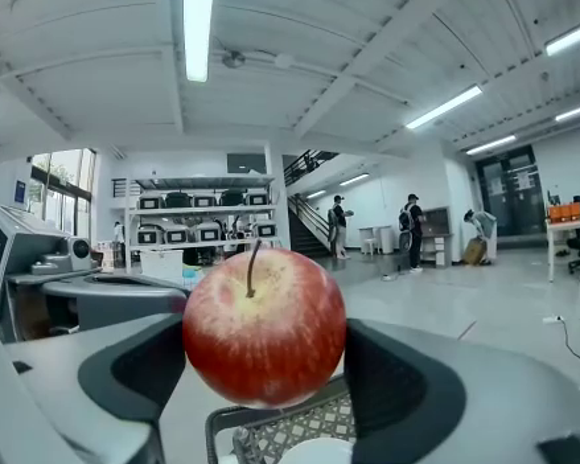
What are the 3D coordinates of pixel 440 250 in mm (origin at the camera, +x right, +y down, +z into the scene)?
(3151, 422, 3704)

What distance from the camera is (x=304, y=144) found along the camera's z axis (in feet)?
10.995

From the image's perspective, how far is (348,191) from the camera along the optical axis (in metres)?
6.173

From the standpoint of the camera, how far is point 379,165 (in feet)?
17.204

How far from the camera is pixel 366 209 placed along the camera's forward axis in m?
5.804

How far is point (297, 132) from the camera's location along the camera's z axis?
124.46 inches

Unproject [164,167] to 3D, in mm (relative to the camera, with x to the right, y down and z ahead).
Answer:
(-4187, -2153, 5634)

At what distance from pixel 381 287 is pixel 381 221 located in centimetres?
276.3

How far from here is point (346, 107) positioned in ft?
8.869

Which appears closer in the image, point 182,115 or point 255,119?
point 182,115

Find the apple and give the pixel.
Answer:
[264,327]

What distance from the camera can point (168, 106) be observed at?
200.8 cm

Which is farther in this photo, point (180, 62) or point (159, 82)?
point (159, 82)

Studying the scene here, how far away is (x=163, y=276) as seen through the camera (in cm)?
133.1

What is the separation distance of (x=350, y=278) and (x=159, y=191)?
3.585 metres

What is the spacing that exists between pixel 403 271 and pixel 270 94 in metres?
3.996

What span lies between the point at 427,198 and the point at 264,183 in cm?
378.9

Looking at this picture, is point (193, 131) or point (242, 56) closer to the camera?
point (242, 56)
